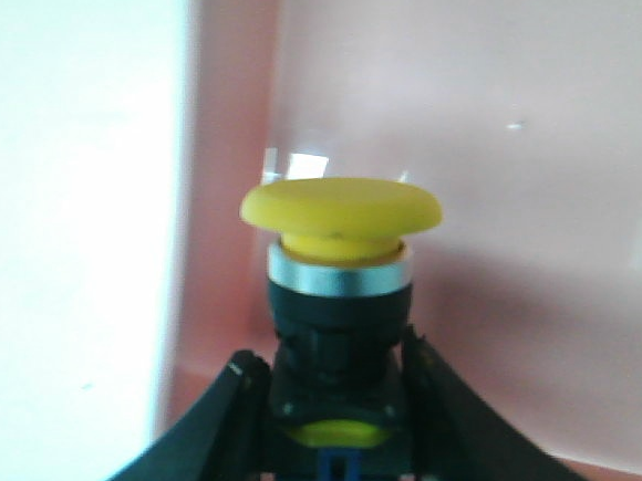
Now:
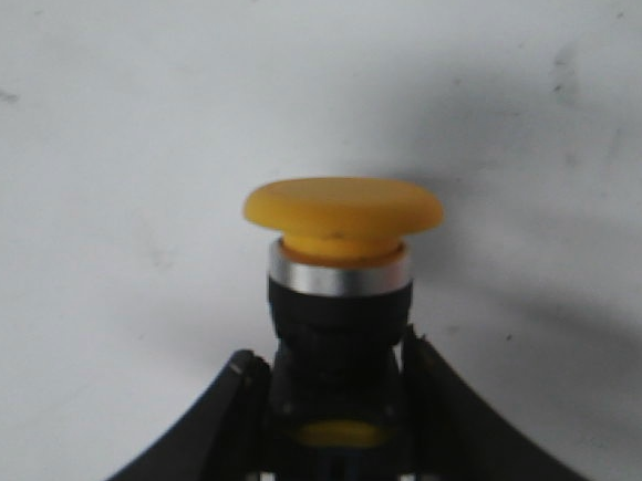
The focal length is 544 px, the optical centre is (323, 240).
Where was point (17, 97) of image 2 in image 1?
out of view
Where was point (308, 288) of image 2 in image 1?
moved
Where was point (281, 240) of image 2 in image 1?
moved
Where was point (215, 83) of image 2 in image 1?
out of view
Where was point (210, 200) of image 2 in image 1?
out of view
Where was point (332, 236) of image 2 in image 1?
moved
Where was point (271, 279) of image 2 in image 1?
moved
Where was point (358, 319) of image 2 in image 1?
moved
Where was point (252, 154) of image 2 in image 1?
out of view
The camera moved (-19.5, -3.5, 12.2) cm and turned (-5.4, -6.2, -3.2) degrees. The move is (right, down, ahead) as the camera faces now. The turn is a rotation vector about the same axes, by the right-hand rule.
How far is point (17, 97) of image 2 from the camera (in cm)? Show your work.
In image 1: out of view, so can't triangulate
Depth ≈ 17.8 cm
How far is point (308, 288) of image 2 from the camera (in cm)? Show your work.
In image 1: it moved, so can't triangulate
Depth ≈ 9.6 cm
